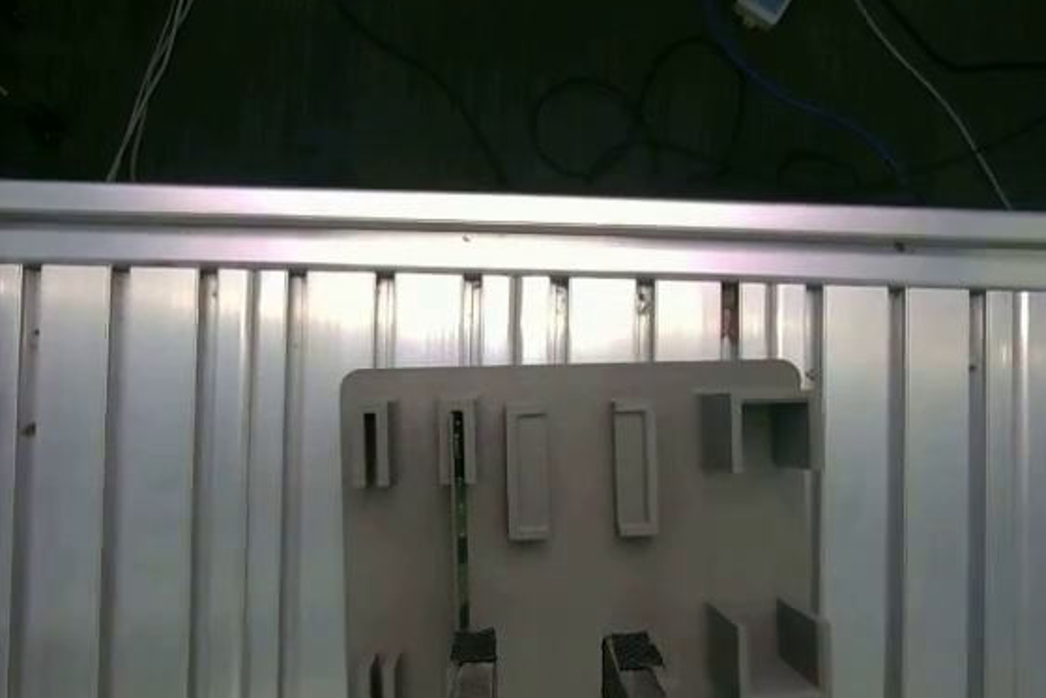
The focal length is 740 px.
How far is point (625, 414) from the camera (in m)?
0.324
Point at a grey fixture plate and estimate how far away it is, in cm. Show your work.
Location: (629, 509)
Endpoints: (347, 596), (811, 585)
Apparent span = √((811 - 347)² + (596 - 585)²) = 464 px
Actual span ≈ 20.8 cm
Distance = focal length · actual span / apparent span = 740 · 20.8 / 464 = 33.2 cm
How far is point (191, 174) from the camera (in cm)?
116.3
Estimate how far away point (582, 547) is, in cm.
32.9
